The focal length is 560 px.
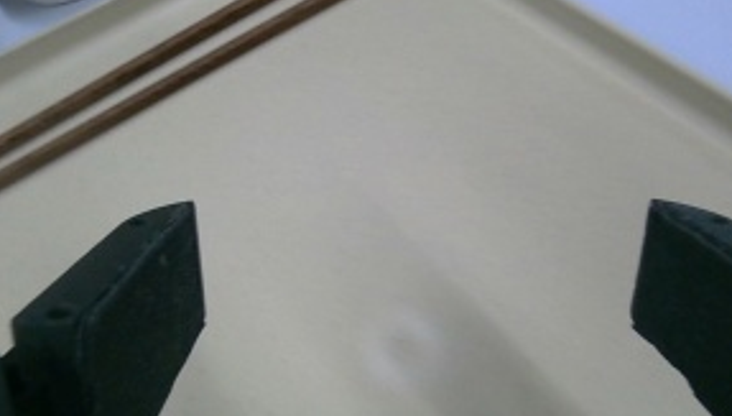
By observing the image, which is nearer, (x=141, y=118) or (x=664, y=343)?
(x=664, y=343)

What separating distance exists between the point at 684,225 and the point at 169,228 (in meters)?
0.08

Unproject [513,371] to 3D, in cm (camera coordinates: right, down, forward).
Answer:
(3.9, 4.3, 14.5)

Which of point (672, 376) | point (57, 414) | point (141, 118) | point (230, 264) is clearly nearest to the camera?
point (57, 414)

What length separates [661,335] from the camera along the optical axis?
0.09 metres

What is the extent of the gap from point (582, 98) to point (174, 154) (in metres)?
0.14

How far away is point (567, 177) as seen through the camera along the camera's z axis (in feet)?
0.57

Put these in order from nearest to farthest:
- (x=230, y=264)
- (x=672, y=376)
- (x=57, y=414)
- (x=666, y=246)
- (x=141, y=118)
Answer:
(x=57, y=414)
(x=666, y=246)
(x=672, y=376)
(x=230, y=264)
(x=141, y=118)

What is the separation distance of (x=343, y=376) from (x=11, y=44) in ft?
0.61

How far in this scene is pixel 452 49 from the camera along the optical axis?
209mm

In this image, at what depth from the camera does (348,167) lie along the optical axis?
0.18 meters

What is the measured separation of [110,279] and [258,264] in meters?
0.10

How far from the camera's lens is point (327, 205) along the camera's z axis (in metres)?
0.18

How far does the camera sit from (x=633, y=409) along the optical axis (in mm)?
138

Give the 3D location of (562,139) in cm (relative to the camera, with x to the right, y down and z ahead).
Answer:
(6.5, -2.3, 18.2)

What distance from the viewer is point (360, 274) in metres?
0.16

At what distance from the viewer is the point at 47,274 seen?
0.17 m

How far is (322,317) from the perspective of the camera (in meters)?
0.16

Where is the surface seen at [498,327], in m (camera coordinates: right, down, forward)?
(0.036, 0.033, 0.152)

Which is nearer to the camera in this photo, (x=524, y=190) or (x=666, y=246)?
(x=666, y=246)

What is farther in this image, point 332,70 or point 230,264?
point 332,70

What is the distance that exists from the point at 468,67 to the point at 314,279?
0.321 feet

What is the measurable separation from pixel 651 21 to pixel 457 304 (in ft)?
0.46
